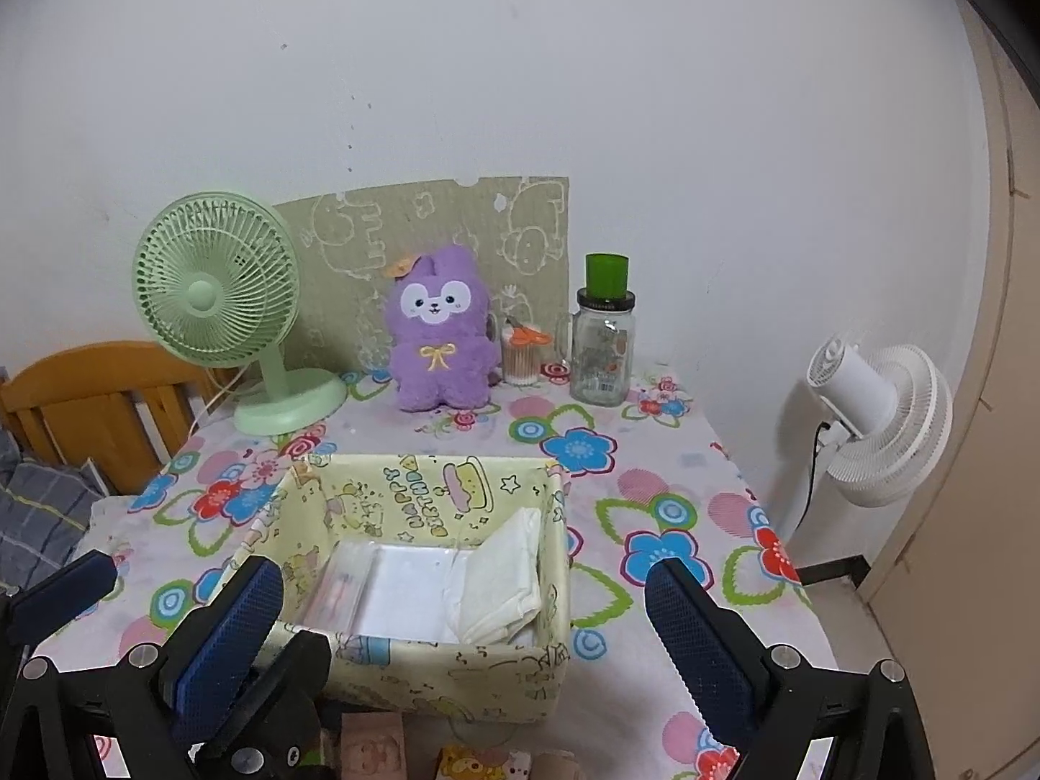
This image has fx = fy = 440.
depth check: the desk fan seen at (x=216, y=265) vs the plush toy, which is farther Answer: plush toy
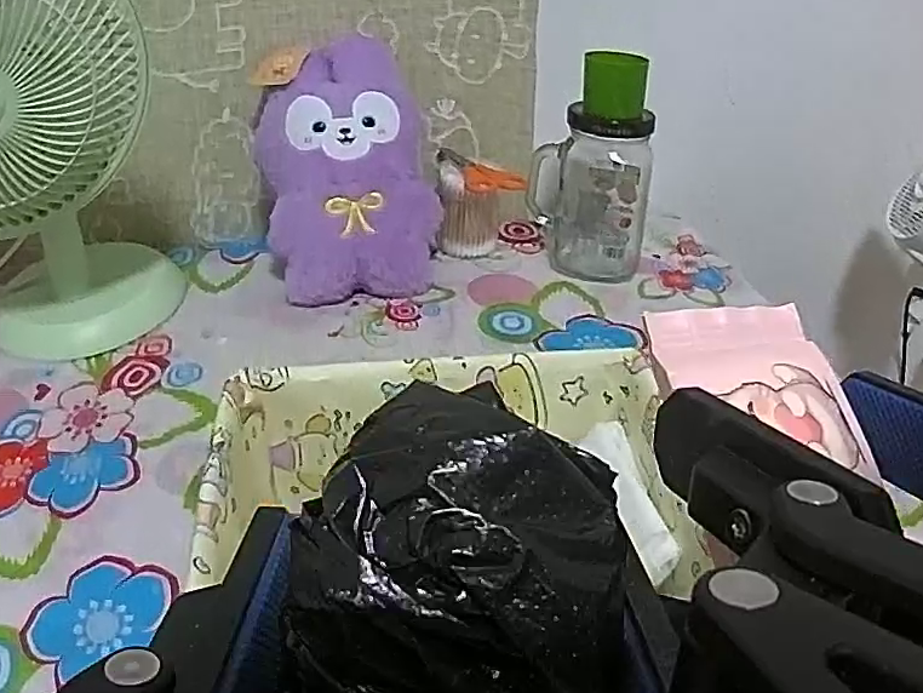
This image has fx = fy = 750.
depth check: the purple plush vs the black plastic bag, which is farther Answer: purple plush
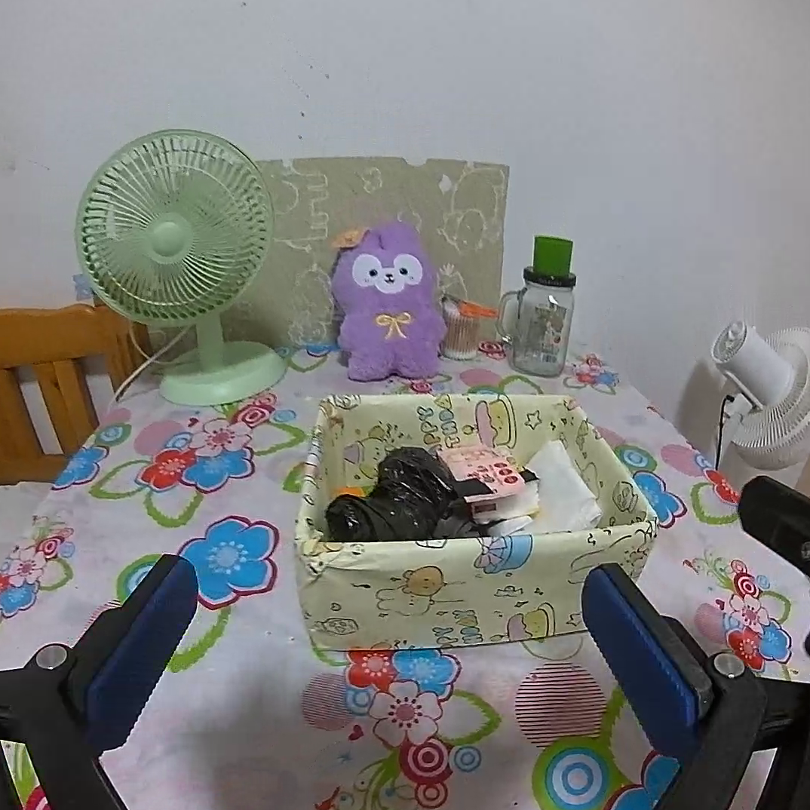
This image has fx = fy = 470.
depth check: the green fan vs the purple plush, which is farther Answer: purple plush
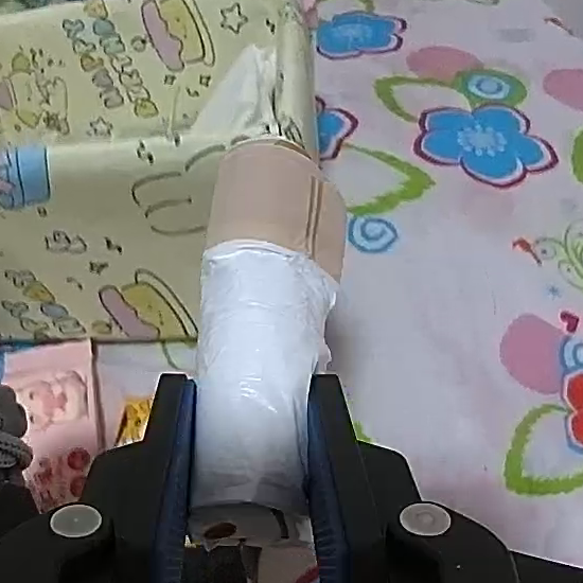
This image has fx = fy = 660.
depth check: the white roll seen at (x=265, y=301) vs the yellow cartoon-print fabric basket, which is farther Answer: yellow cartoon-print fabric basket
